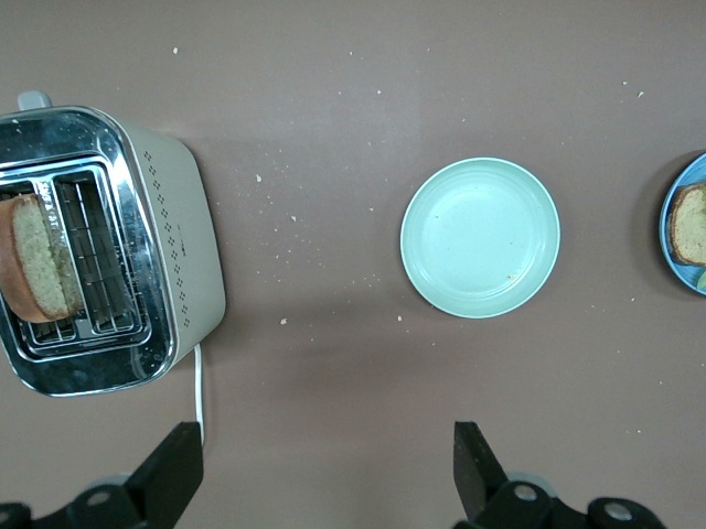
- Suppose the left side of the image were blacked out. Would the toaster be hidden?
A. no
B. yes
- B
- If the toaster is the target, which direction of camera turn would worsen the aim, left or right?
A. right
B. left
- A
